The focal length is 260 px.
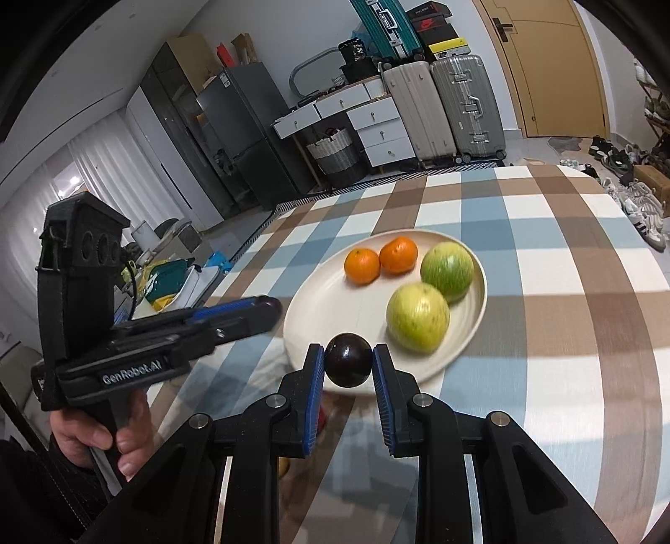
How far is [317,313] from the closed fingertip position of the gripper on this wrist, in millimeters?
151

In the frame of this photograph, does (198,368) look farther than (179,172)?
No

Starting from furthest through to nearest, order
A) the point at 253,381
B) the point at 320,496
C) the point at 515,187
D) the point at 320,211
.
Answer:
1. the point at 320,211
2. the point at 515,187
3. the point at 253,381
4. the point at 320,496

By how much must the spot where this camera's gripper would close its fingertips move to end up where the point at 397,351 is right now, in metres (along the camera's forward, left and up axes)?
(0.077, -0.041, -0.015)

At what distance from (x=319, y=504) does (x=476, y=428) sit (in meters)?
0.14

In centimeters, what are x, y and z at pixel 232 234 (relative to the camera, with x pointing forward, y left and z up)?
(266.2, 129.3, 61.9)

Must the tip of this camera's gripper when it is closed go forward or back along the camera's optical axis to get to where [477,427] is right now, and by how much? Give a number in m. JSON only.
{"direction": "back", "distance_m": 0.062}

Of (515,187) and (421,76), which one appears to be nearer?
(515,187)

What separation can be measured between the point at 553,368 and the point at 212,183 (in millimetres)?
3511

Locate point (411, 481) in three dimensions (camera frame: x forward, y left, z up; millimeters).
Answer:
(130, -42, -125)

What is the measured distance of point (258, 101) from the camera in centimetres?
185.8

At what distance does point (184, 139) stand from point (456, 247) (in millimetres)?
3443

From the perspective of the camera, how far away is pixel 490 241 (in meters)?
0.25

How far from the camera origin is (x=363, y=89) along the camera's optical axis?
1554 millimetres

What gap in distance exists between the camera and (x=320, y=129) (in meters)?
2.07

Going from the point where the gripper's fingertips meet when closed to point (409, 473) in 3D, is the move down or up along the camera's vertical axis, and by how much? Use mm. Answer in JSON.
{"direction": "down", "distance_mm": 85}

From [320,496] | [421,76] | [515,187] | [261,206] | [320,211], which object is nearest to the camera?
[320,496]

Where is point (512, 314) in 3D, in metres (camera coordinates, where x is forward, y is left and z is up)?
(0.183, -0.139, -0.021)

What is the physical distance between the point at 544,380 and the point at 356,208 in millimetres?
408

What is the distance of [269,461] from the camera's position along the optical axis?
5.3 centimetres

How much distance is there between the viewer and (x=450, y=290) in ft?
0.64

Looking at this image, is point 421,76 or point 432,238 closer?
point 432,238

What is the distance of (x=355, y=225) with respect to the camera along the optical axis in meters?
0.41

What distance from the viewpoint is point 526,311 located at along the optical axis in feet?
0.58

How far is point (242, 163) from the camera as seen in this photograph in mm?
2268

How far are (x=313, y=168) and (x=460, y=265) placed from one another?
2485 millimetres

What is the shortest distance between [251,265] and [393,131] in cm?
184.4
